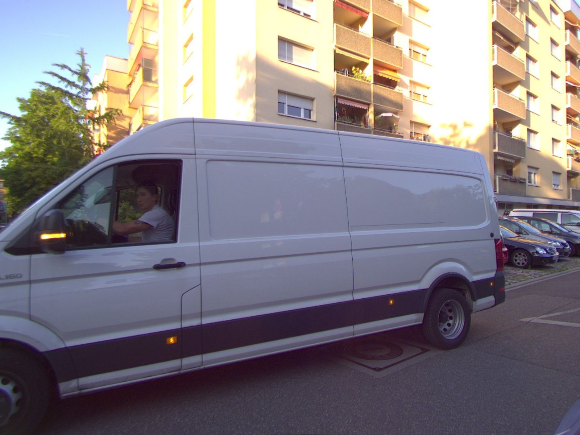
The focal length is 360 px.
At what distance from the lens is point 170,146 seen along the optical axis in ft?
10.6

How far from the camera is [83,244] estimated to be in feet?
9.63

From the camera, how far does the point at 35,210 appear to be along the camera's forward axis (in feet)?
8.95

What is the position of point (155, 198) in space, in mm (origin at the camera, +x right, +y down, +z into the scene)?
(-1250, -172, 3407)

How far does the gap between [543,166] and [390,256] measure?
30.3m

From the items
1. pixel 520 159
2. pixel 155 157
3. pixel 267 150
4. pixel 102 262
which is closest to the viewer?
pixel 102 262

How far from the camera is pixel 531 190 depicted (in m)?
26.0

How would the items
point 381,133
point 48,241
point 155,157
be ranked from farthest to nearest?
point 381,133 > point 155,157 > point 48,241

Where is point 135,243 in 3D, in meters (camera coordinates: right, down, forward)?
(-1.24, 0.20, 2.97)

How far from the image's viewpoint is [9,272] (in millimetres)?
2606

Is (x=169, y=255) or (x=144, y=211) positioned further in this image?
(x=144, y=211)

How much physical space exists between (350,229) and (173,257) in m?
1.80

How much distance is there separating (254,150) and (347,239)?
130cm

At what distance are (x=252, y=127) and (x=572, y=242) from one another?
15.2 meters

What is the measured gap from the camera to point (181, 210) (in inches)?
124

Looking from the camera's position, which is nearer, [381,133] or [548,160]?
[381,133]

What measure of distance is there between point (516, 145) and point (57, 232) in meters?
27.5

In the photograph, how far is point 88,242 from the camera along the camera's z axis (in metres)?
2.97

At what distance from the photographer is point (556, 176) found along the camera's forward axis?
29.6 meters

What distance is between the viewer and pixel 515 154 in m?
24.3

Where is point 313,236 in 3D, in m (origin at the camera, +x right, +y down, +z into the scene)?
(0.23, 0.19, 3.64)

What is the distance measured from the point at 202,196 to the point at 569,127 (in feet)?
127

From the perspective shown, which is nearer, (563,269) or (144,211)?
(144,211)
